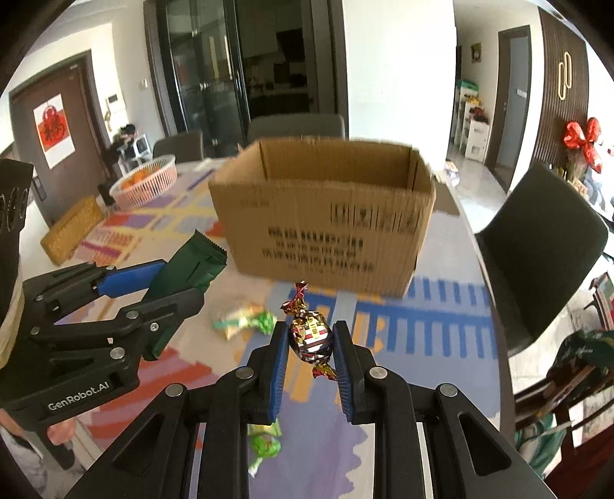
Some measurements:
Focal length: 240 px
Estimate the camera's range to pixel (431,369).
roughly 214 mm
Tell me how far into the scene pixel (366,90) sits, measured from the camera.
roughly 1007 mm
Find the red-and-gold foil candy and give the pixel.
(311,338)
